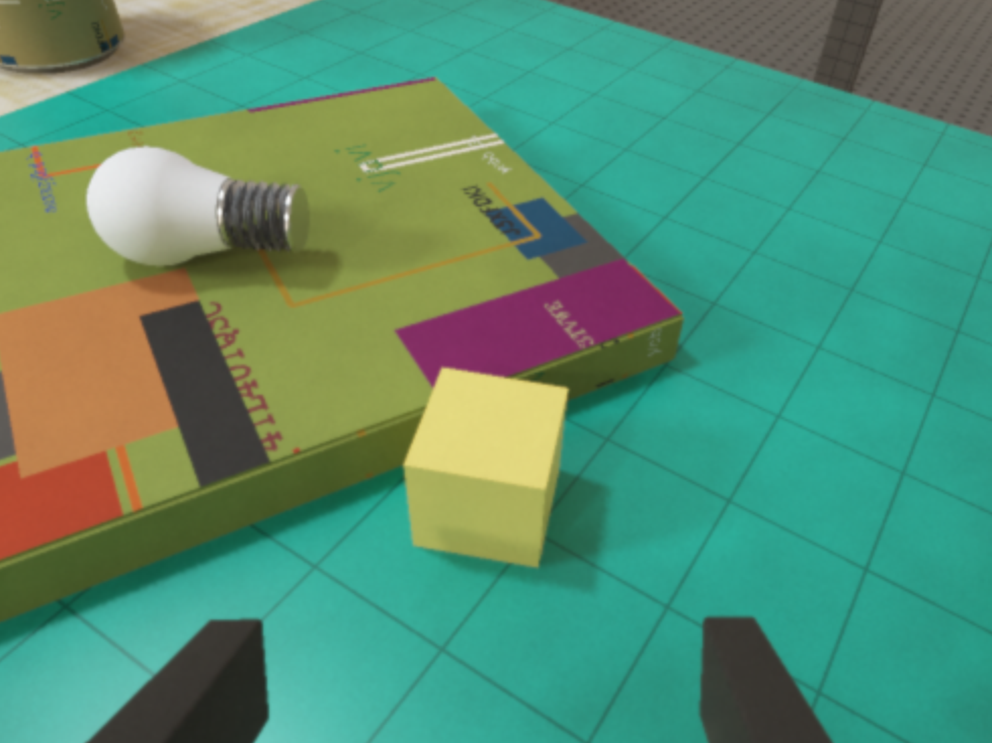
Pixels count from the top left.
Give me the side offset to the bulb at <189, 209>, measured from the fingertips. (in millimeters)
left 75
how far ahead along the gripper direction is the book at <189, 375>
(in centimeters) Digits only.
7.1
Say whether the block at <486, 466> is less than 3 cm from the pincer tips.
No.
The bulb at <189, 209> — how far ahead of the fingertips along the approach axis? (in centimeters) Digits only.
8.8
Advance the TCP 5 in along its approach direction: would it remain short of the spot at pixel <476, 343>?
No.
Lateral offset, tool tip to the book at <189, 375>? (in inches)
left 2.8
